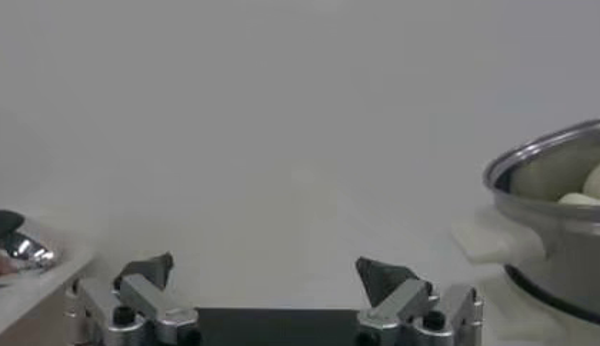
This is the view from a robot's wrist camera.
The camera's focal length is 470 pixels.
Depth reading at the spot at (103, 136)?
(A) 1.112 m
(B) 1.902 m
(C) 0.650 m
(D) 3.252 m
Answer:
(C) 0.650 m
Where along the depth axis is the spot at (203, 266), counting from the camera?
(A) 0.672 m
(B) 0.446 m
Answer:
(A) 0.672 m
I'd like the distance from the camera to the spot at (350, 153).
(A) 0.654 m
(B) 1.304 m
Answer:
(A) 0.654 m
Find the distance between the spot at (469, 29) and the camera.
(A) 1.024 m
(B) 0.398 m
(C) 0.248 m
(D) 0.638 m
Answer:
(D) 0.638 m
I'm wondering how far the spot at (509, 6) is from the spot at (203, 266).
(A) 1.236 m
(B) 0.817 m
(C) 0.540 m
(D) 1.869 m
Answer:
(C) 0.540 m
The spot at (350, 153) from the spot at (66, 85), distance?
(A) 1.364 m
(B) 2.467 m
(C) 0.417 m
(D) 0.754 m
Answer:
(C) 0.417 m
